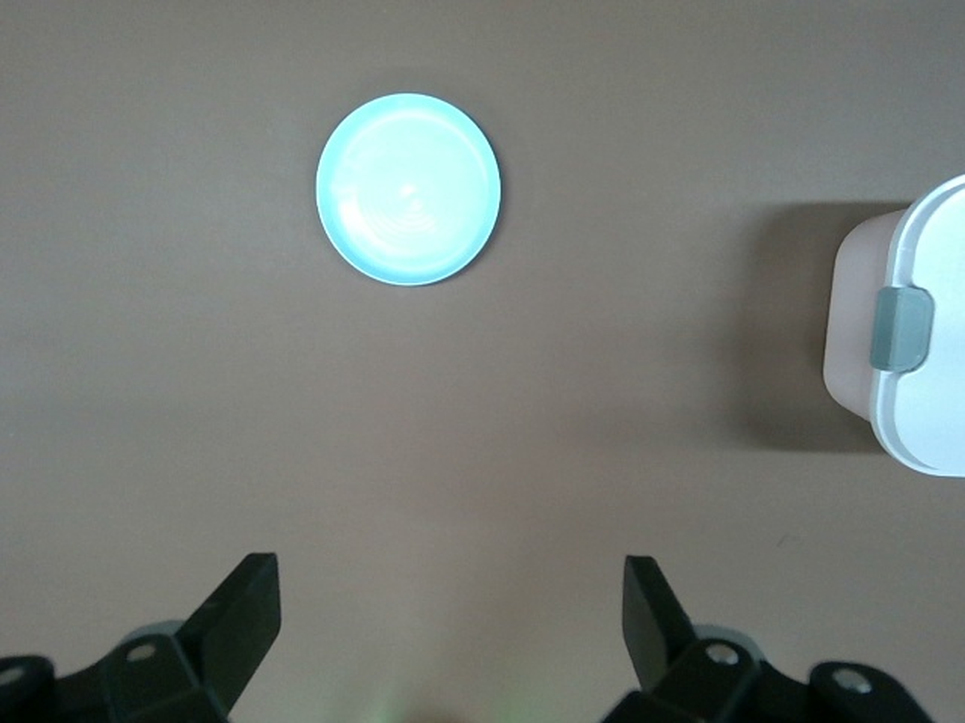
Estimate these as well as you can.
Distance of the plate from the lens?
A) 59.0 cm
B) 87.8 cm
A

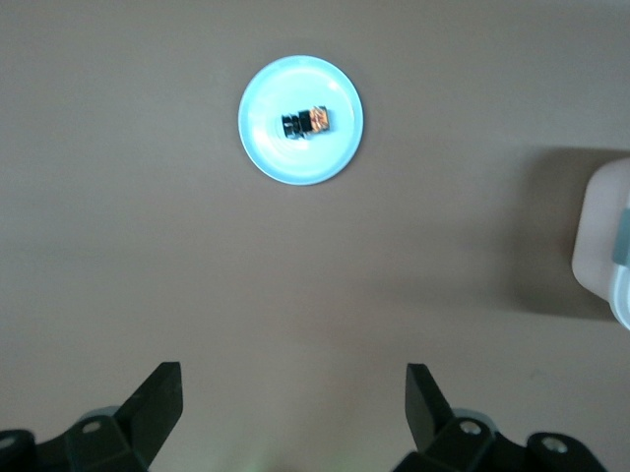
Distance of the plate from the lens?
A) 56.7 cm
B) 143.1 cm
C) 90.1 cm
A

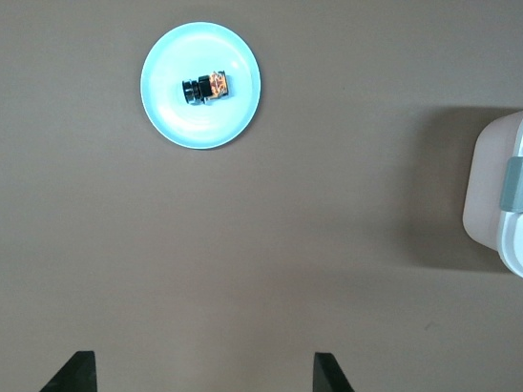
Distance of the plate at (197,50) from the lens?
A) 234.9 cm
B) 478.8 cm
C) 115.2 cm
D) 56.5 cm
D

